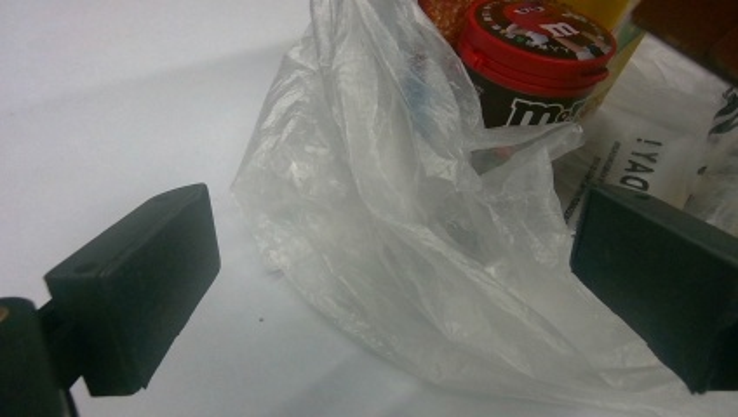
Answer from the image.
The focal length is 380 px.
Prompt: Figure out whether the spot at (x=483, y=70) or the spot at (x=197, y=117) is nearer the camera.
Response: The spot at (x=483, y=70)

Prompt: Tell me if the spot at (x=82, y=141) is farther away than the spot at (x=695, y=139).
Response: No

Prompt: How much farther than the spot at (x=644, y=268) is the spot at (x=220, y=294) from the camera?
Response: About 75 millimetres

